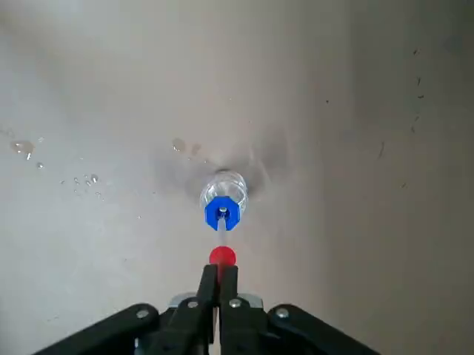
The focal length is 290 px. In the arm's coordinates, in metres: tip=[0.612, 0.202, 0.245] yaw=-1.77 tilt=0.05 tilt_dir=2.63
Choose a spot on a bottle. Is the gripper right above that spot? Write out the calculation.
Bottle: at (223, 200)
Spot straight below the gripper: (231, 211)
Gap right in the picture: about -0.008 m
Gap up in the picture: about 0.012 m
Picture right, in the arm's axes = (cos(yaw), sin(yaw)) = (cos(-1.77), sin(-1.77)) = (-0.198, -0.980)
Picture up, in the arm's axes = (-sin(yaw), cos(yaw)) = (0.980, -0.198)
Move = gap right * picture right + gap up * picture up = -0.008 * (-0.198, -0.980) + 0.012 * (0.980, -0.198) = (0.013, 0.005) m
Target = tip + move = (0.612, 0.202) + (0.013, 0.005) = (0.625, 0.207) m
Distance to move = sqrt(0.013^2 + 0.005^2) = 0.014 m
Lined up (within 0.02 m)? 0.014 < 0.02, so yes
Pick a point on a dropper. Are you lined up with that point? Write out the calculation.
Dropper: at (222, 257)
Spot straight below the gripper: (231, 211)
Gap right in the picture: about 0.000 m
Gap up in the picture: about 0.008 m (measured parallel to the ground, though from here the point appears below the landing spot)
Picture right, in the arm's axes = (cos(yaw), sin(yaw)) = (cos(-1.77), sin(-1.77)) = (-0.198, -0.980)
Picture up, in the arm's axes = (-sin(yaw), cos(yaw)) = (0.980, -0.198)
Move = gap right * picture right + gap up * picture up = 0.000 * (-0.198, -0.980) + 0.008 * (0.980, -0.198) = (0.008, -0.002) m
Target = tip + move = (0.612, 0.202) + (0.008, -0.002) = (0.620, 0.200) m
Distance to move = sqrt(0.008^2 + (-0.002)^2) = 0.008 m
Lined up (within 0.02 m)? 0.008 < 0.02, so yes
